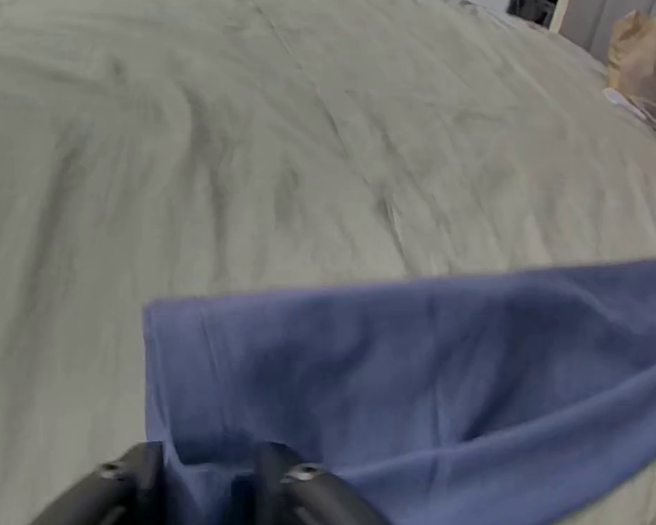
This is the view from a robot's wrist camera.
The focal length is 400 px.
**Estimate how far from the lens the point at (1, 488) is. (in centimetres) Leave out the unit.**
9.5

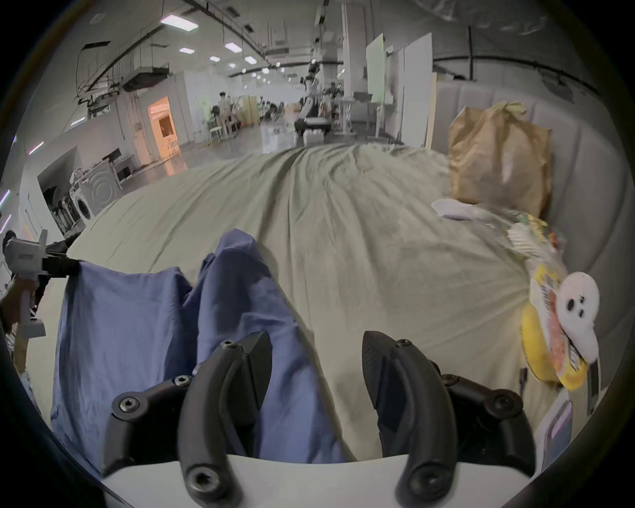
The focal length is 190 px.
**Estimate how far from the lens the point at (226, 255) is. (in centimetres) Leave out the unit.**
18.9

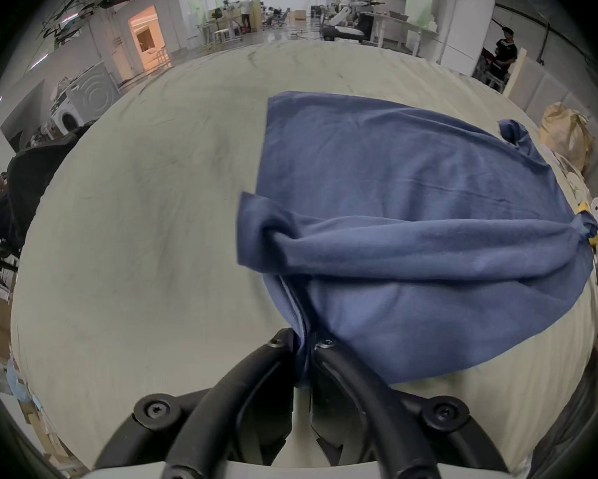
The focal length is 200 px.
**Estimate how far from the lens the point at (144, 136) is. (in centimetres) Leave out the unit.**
20.7

